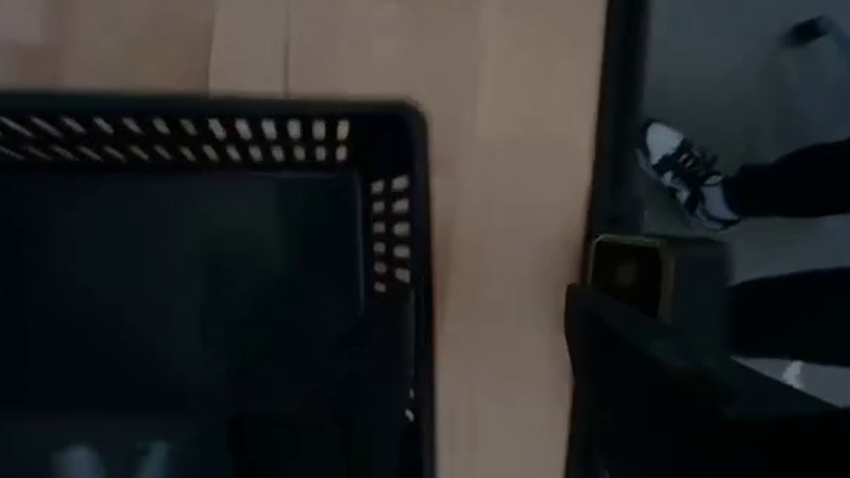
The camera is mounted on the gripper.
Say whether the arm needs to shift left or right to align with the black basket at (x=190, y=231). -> left
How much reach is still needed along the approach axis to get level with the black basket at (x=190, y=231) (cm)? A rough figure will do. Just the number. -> 6
